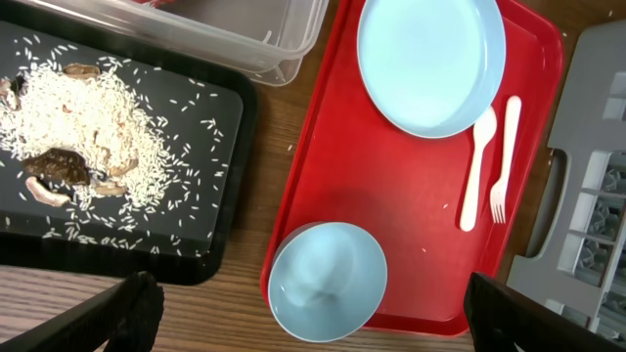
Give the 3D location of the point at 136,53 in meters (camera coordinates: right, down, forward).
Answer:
(-0.148, -0.103, 0.262)

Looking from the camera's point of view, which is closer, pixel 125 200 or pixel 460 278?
pixel 125 200

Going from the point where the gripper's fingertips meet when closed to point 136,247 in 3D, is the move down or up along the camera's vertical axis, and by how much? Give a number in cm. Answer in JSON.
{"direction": "down", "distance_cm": 3.1}

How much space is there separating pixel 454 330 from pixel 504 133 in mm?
256

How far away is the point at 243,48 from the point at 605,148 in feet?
1.38

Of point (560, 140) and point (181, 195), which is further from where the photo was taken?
point (560, 140)

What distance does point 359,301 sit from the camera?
33.8 centimetres

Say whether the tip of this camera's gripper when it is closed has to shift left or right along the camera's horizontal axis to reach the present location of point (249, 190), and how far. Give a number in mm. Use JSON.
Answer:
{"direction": "left", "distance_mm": 62}

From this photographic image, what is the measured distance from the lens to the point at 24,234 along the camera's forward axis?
0.26m

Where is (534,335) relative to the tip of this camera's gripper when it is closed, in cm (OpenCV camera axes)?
(4.7, 0.0, -3.0)

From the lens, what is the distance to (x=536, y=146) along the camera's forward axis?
1.310 ft

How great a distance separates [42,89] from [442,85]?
0.38 meters

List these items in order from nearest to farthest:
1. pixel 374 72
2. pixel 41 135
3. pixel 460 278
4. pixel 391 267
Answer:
pixel 41 135, pixel 374 72, pixel 391 267, pixel 460 278

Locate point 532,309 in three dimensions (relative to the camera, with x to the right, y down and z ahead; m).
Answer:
(0.048, 0.029, 0.069)

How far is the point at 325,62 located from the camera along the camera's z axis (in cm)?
31.5

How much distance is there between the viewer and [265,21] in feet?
0.96

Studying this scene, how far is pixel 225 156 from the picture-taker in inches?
11.83

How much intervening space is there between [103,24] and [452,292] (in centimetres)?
46.1

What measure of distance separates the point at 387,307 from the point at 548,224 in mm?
241

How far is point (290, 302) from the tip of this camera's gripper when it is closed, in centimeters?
26.3

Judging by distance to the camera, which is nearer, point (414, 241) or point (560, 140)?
point (414, 241)

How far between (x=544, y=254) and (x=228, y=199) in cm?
39.6

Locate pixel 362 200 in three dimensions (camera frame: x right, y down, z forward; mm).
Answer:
(53, 26, 350)

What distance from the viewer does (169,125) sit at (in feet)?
0.93

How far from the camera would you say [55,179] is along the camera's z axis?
0.26 metres

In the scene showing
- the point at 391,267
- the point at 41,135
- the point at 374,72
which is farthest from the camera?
the point at 391,267

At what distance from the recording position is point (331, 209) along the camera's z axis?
0.34 metres
